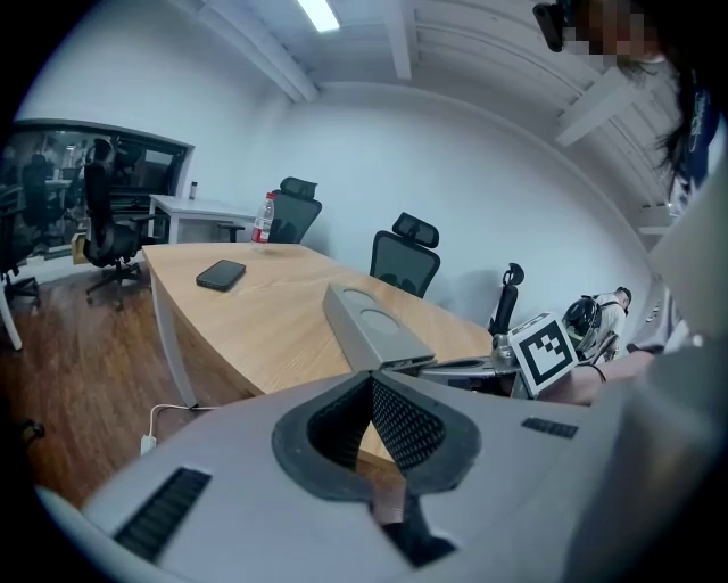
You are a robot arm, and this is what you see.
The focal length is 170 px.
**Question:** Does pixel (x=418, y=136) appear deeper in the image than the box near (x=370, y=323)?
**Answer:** Yes.

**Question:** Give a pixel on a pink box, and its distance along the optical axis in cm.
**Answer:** Pink box not found.

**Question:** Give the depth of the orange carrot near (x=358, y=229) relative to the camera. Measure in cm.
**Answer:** No orange carrot in this image.

